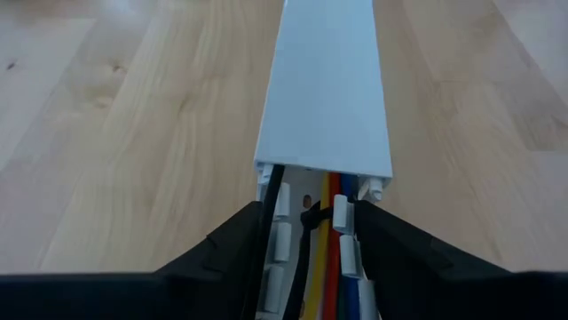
- What's the fingertip-to-target distance if the target is the channel near (324,84)?
[1] 2 inches [2] 7 inches [3] 4 inches [4] 14 inches
- [1]
